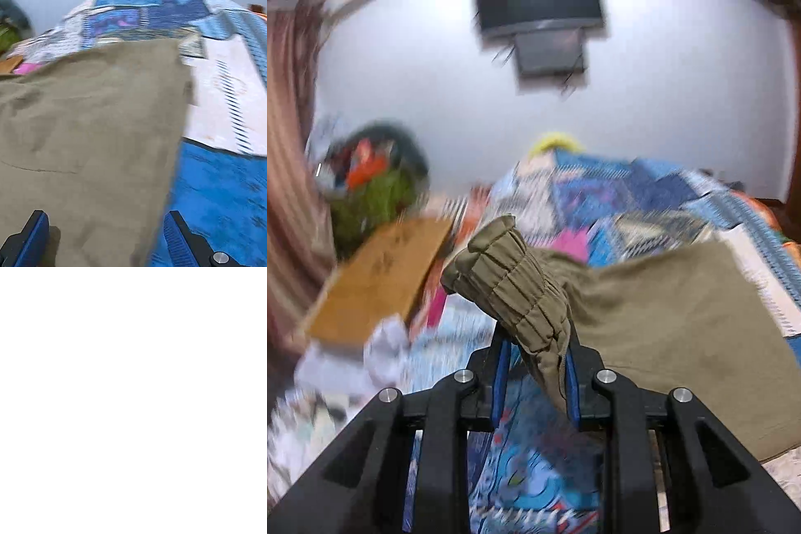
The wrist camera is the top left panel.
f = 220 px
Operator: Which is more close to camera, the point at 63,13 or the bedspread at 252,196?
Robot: bedspread at 252,196
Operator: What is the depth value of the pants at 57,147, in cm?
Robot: 18.0
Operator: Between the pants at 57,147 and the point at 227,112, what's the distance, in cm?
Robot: 21.4
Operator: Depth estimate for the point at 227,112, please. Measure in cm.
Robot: 26.7
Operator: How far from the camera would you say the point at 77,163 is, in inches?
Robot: 6.6
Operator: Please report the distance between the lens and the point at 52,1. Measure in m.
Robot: 1.391
